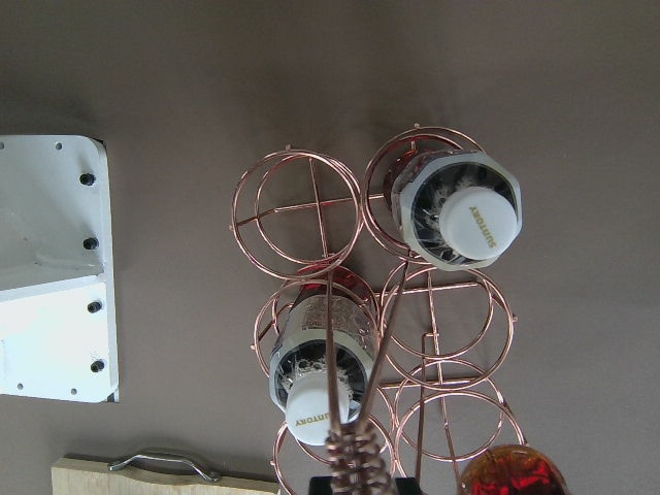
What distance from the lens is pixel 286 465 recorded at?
473 millimetres

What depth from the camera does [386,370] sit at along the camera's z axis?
17.47 inches

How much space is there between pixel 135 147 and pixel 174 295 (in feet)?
0.468

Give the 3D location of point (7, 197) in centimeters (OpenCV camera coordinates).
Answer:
(-31.1, -5.1, 46.0)

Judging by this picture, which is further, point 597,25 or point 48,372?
point 48,372

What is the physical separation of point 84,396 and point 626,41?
58.4 centimetres

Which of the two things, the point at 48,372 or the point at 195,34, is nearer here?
the point at 195,34

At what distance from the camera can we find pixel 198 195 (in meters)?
0.443

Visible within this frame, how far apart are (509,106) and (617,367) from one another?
24.3 centimetres

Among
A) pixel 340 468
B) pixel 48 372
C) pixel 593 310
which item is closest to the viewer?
pixel 340 468

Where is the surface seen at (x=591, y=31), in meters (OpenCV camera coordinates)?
(0.207, -0.174, 0.379)

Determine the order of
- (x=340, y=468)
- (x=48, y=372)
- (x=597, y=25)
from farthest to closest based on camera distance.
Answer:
(x=48, y=372) > (x=597, y=25) > (x=340, y=468)

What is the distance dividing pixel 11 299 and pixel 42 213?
0.351ft

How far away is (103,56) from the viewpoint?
0.436m

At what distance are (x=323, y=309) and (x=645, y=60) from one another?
322 millimetres

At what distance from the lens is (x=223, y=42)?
0.419 metres

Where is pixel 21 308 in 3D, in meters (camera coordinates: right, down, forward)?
(-0.308, 0.058, 0.476)

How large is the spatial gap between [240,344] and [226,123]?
20.7 cm

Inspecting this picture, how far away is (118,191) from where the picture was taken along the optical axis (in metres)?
0.453

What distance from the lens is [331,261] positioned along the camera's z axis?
42.6cm

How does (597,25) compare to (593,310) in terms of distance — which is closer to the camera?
(597,25)

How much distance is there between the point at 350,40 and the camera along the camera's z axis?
405mm

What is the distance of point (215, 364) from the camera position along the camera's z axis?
0.466 m
